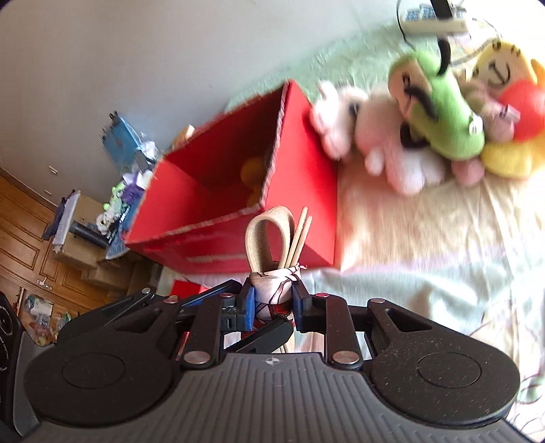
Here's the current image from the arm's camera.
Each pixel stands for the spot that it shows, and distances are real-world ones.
Question: How far is the spot at pixel [474, 143] from the spot at pixel [394, 108]?
Answer: approximately 105 mm

Question: Depth-wise, which is further back, the spot at pixel [130, 142] or the spot at pixel [394, 108]?
Answer: the spot at pixel [130, 142]

Question: is the spot at pixel [474, 143] further away than 390 mm from cam
Answer: no

Question: depth of the spot at pixel [272, 15]
Answer: approximately 496 mm

Question: Need to know the nearer one: the spot at pixel [188, 11] or the spot at pixel [161, 204].
Answer: the spot at pixel [161, 204]

Question: Please report the distance between the lens and the spot at pixel [331, 422].
Answer: approximately 36 mm

